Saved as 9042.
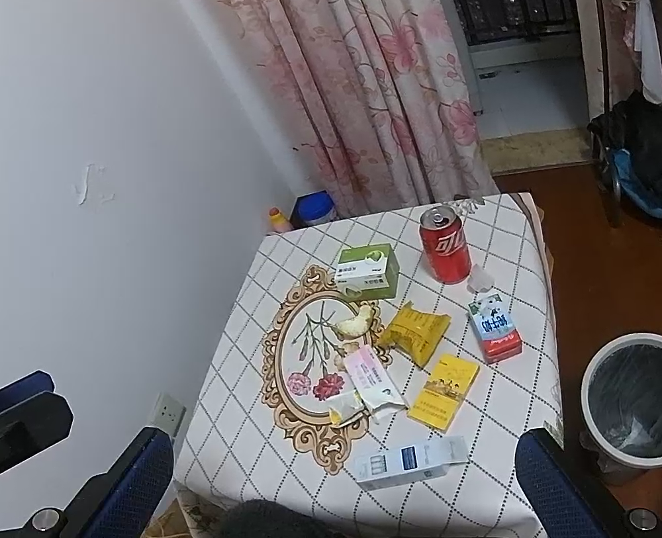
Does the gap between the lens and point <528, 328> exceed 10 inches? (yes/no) yes
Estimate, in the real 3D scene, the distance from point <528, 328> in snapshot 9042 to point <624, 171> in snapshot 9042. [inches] 34.1
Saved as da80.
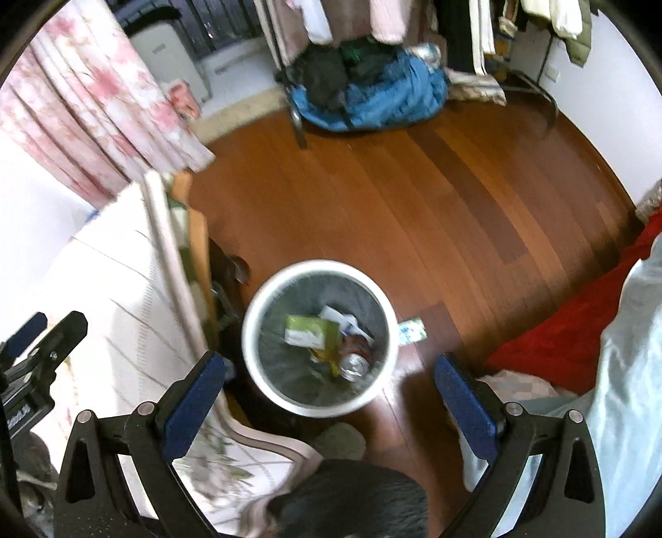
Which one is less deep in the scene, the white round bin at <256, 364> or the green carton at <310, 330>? white round bin
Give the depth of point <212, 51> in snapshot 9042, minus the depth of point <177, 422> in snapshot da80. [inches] 45.3
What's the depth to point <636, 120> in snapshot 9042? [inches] 37.0
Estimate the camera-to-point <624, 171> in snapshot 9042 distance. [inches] 38.6
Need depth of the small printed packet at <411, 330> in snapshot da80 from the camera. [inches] 24.1
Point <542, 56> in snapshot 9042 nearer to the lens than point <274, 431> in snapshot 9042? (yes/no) no
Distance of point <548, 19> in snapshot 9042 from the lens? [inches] 79.2
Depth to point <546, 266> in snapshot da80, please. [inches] 23.5
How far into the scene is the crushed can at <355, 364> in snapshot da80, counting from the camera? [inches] 18.5
